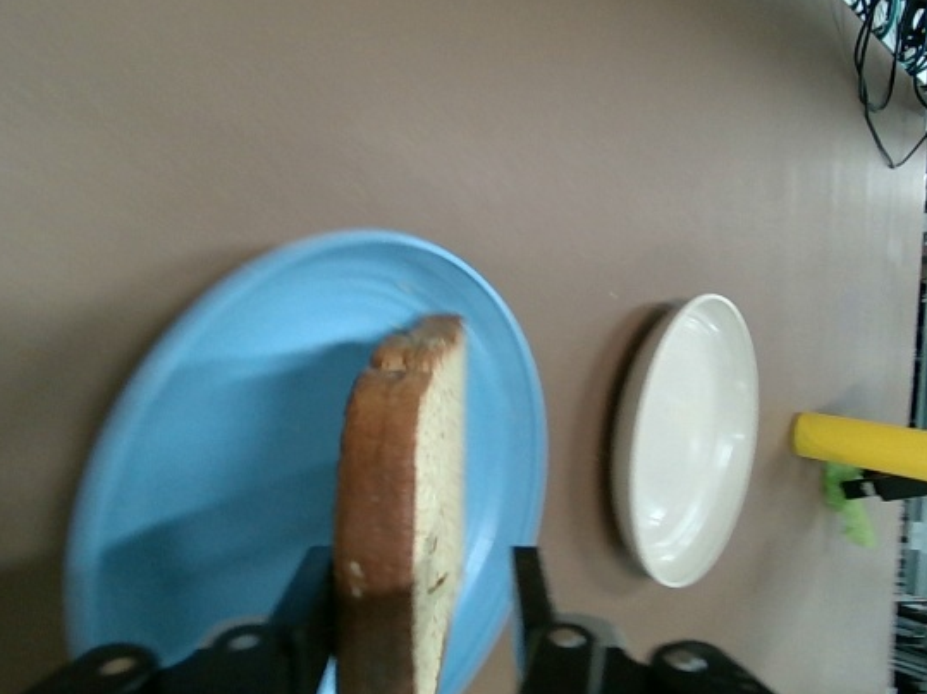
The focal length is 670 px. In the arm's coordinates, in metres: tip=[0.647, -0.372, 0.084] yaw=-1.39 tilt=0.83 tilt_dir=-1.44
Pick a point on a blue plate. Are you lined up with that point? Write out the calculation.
Blue plate: pixel (207, 495)
Going straight down, the gripper lands at: (248, 499)
Offset right in the image ≈ -0.014 m
Offset up in the image ≈ 0.006 m
Image right, in the arm's axes = (cos(yaw), sin(yaw)) = (cos(-1.39), sin(-1.39)) = (0.180, -0.984)
Image up, in the arm's axes = (-sin(yaw), cos(yaw)) = (0.984, 0.180)
Move = offset right × image right + offset up × image up = -0.014 × (0.180, -0.984) + 0.006 × (0.984, 0.180) = (0.003, 0.015) m
Goal = tip + move = (0.647, -0.372) + (0.003, 0.015) = (0.650, -0.357) m
Length of the move = √(0.003² + 0.015²) = 0.015 m
Lined up (within 0.02 m)? 0.015 < 0.02, so yes
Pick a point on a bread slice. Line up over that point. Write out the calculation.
Bread slice: pixel (401, 468)
Going straight down, the gripper lands at: (248, 499)
Offset right in the image ≈ -0.020 m, ignoring height (the point only appears right of the landing spot because of the viewpoint)
Offset up in the image ≈ 0.037 m
Image right, in the arm's axes = (cos(yaw), sin(yaw)) = (cos(-1.39), sin(-1.39)) = (0.180, -0.984)
Image up, in the arm's axes = (-sin(yaw), cos(yaw)) = (0.984, 0.180)
Move = offset right × image right + offset up × image up = -0.020 × (0.180, -0.984) + 0.037 × (0.984, 0.180) = (0.033, 0.026) m
Goal = tip + move = (0.647, -0.372) + (0.033, 0.026) = (0.680, -0.346) m
Length of the move = √(0.033² + 0.026²) = 0.042 m
Lined up to begin with (within 0.02 m)? 0.042 ≥ 0.02, so no
